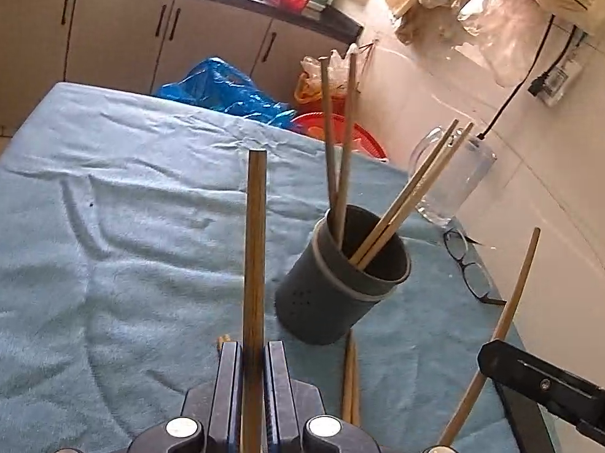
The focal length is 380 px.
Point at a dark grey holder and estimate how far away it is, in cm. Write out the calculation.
Pixel: (322, 296)
Opposite edges: (307, 244), (368, 310)
Size in the image = √((368 − 307)² + (310 − 244)²) = 90 px
Actual size ≈ 7.0 cm
Depth = focal length × actual size / size in the image = 380 × 7.0 / 90 = 29.6 cm
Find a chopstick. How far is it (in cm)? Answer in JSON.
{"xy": [456, 423], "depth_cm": 16.0}
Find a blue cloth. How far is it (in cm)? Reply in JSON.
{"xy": [83, 290], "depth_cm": 27.5}
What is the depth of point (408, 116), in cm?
95.8
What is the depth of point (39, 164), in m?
0.345
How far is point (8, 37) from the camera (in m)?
1.041
